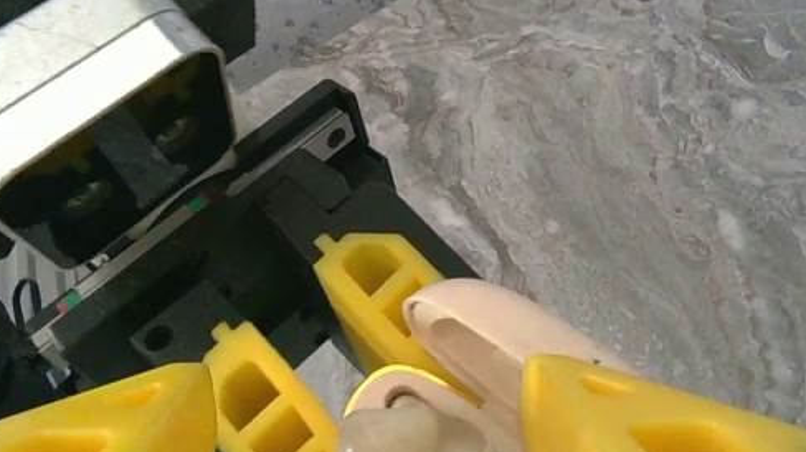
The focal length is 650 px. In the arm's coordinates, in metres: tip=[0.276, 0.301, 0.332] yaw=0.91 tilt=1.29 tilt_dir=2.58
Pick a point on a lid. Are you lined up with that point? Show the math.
Lid: pixel (474, 325)
Where the gripper would land if it went straight down: (386, 416)
Gap right in the picture ≈ 0.015 m
Gap up in the picture ≈ 0.014 m
Picture right, in the arm's axes = (cos(yaw), sin(yaw)) = (cos(0.91), sin(0.91)) = (0.614, 0.790)
Picture up, in the arm's axes = (-sin(yaw), cos(yaw)) = (-0.790, 0.614)
Move = gap right × picture right + gap up × picture up = 0.015 × (0.614, 0.790) + 0.014 × (-0.790, 0.614) = (-0.002, 0.020) m
Goal = tip + move = (0.276, 0.301) + (-0.002, 0.020) = (0.274, 0.321) m
Distance to move = √((-0.002)² + 0.020²) = 0.02010 m
Lined up (within 0.02 m)? 0.02010 ≥ 0.02, so no
